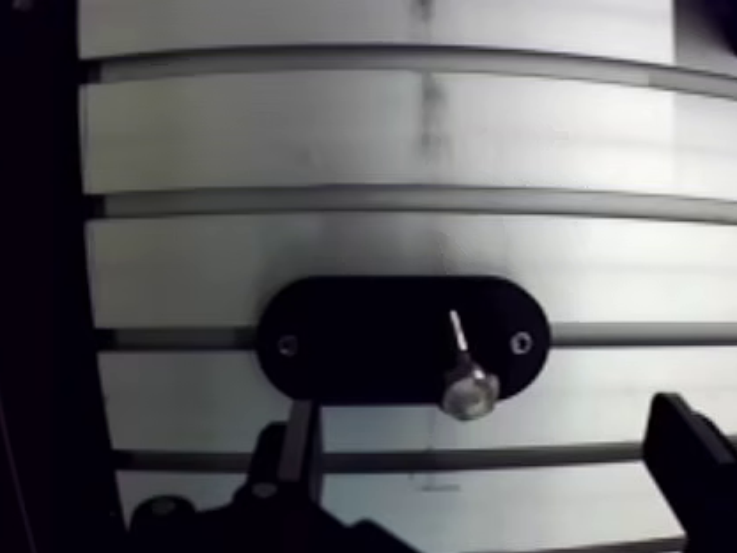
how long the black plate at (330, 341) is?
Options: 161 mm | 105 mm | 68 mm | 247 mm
105 mm

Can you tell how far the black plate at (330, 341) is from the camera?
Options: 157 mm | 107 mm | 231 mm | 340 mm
231 mm

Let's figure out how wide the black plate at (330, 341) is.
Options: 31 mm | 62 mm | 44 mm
44 mm

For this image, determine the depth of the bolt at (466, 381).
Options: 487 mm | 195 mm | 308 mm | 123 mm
195 mm

